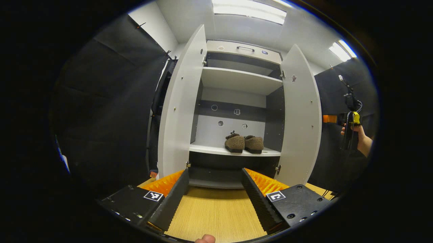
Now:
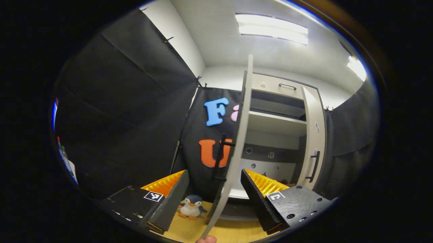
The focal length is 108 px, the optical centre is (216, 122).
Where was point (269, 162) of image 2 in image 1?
[236, 119]
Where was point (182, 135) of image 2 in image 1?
[154, 105]
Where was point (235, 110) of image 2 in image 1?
hidden
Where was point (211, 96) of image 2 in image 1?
hidden
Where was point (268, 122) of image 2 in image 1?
[227, 78]
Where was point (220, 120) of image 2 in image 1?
hidden
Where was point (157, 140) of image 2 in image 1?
[132, 111]
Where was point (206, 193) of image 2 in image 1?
hidden
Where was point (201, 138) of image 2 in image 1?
hidden
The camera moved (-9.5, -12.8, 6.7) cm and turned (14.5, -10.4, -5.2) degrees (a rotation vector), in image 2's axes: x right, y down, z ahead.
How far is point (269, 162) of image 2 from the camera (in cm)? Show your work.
Same point in image 1: (236, 119)
Lens distortion: too large to triangulate
Depth by eye ≈ 63.1 cm
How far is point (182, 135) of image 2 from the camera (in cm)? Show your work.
Same point in image 1: (154, 105)
Lens distortion: too large to triangulate
Depth by eye ≈ 100.3 cm
